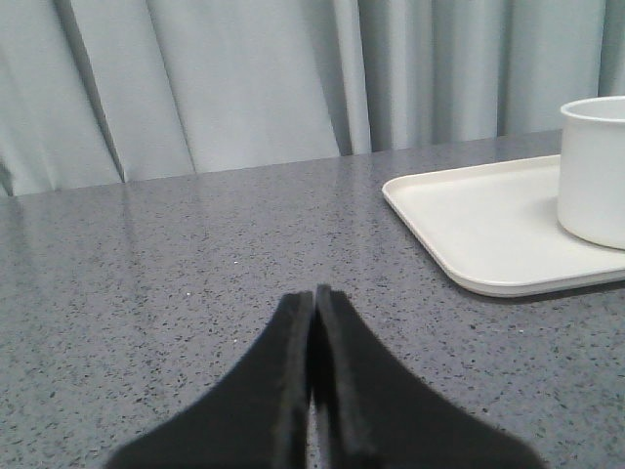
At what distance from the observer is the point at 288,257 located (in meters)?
0.357

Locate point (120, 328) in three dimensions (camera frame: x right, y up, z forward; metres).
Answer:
(-0.116, -0.070, 0.291)

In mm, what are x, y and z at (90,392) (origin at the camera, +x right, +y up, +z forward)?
(-111, -89, 240)

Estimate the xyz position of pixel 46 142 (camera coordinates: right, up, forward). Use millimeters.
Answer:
(-309, 82, 559)

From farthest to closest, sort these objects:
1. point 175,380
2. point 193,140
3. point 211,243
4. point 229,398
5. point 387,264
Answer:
point 193,140
point 211,243
point 387,264
point 175,380
point 229,398

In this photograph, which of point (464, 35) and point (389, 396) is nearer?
point (389, 396)

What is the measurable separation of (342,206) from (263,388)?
376mm

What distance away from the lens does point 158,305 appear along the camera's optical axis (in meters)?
0.311

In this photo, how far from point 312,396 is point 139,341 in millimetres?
203

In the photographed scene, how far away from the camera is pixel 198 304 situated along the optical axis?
30.7 centimetres

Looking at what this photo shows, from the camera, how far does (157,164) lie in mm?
589

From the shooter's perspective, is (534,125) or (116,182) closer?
(116,182)

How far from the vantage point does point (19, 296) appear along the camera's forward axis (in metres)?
0.344

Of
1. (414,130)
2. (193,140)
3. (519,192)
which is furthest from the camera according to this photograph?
(414,130)

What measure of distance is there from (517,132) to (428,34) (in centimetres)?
18.7

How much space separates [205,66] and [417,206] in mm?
301

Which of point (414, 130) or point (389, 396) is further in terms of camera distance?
point (414, 130)

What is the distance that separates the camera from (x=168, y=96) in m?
0.560

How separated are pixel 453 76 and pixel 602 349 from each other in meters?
0.460

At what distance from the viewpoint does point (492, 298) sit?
0.281 m

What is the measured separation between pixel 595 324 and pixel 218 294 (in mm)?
219

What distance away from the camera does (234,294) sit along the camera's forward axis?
315 mm

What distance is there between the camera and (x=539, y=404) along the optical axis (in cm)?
20.5
